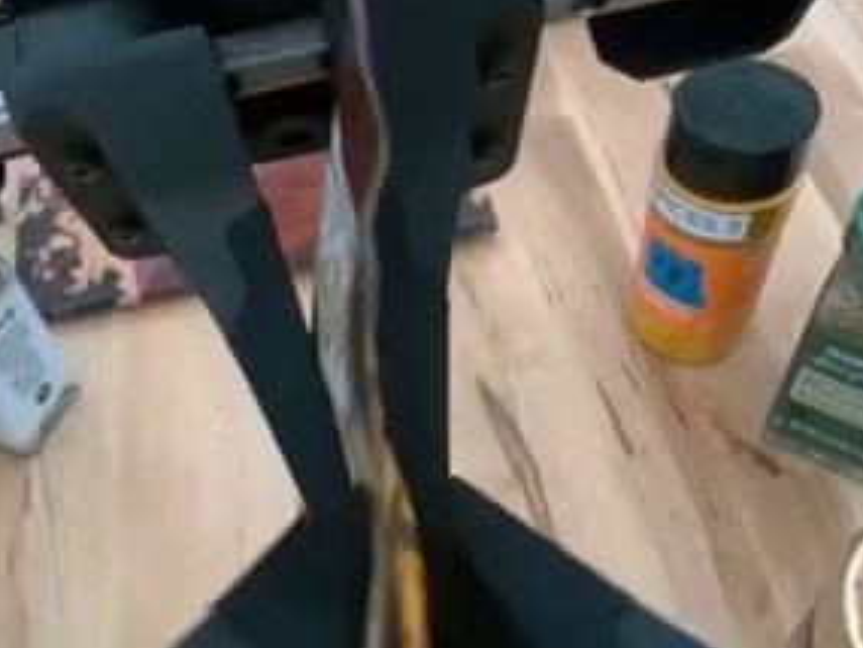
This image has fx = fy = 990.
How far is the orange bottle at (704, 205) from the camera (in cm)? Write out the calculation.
Real size ≈ 4.2 cm
Opposite edges: (651, 190), (779, 228)
Size in the image = √((779 − 651)² + (228 − 190)²) = 134 px
Distance from the camera = focal length × real size ÷ size in the image = 990 × 4.2 ÷ 134 = 31.0 cm
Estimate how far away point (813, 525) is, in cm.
33.6
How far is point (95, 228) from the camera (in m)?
0.16
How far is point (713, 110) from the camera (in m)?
0.30
